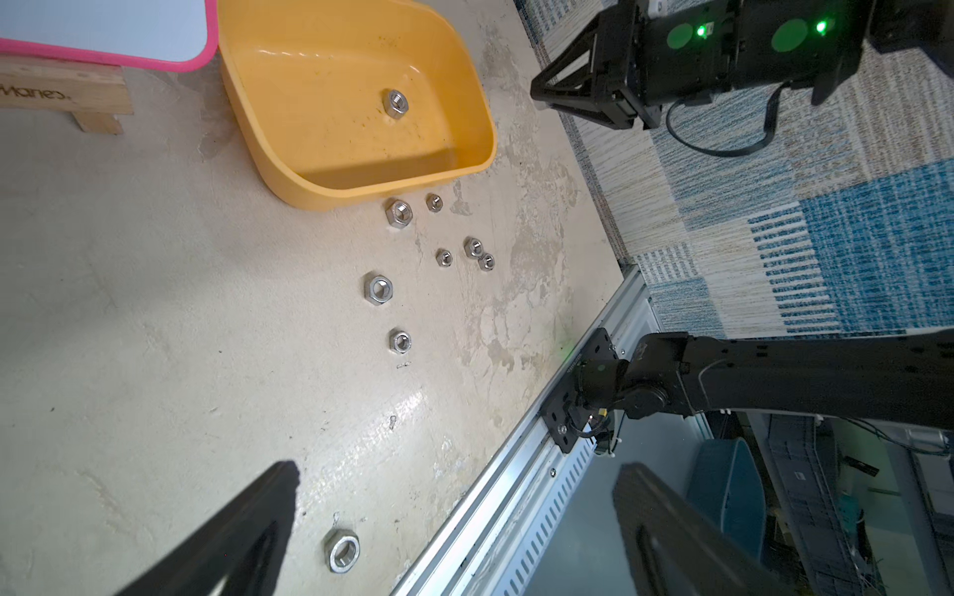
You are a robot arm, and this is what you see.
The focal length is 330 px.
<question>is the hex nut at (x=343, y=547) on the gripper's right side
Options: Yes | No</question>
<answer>No</answer>
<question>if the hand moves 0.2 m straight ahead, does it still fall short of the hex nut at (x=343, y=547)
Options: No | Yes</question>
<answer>No</answer>
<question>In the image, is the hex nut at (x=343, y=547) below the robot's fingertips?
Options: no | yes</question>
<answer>yes</answer>
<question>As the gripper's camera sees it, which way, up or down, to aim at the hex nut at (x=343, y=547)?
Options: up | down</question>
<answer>down</answer>
